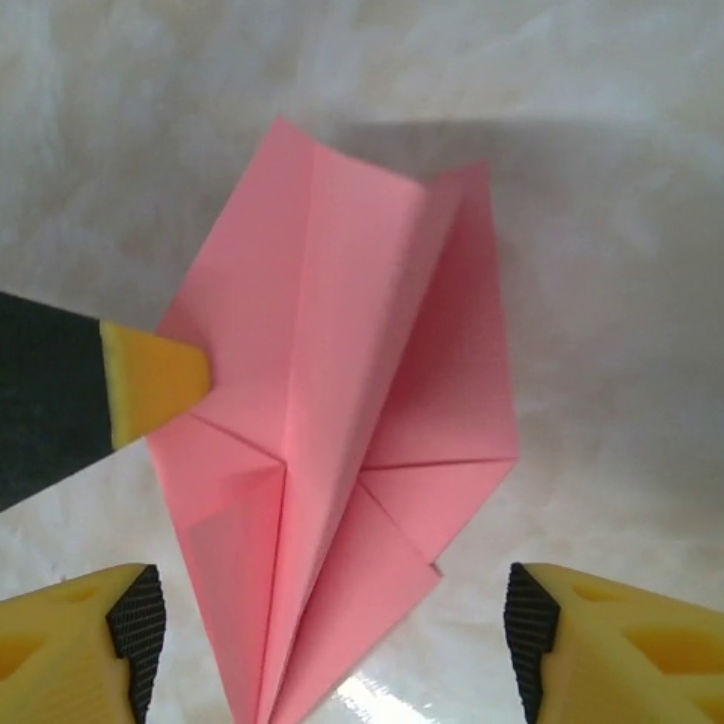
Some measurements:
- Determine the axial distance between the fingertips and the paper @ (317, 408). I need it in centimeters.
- 8.6 centimeters
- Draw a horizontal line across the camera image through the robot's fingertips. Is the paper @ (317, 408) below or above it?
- Above
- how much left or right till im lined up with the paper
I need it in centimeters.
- Left by 0.5 centimeters
